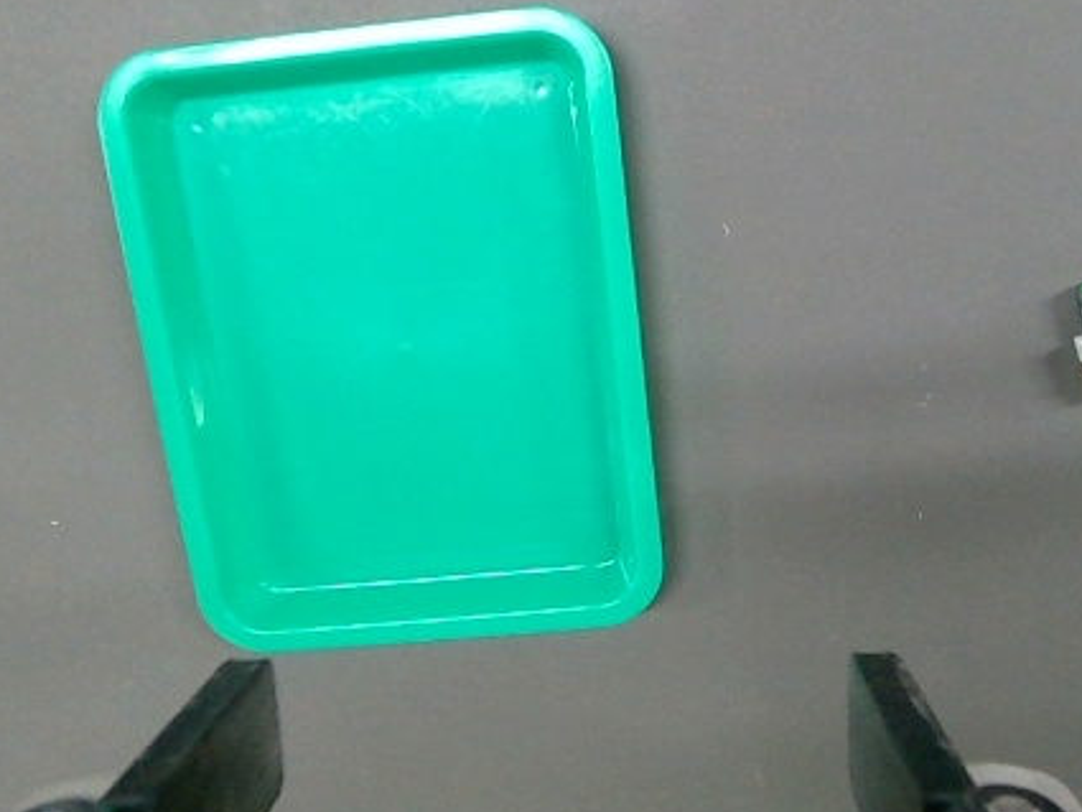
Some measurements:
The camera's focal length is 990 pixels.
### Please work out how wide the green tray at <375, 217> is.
approx. 0.265 m

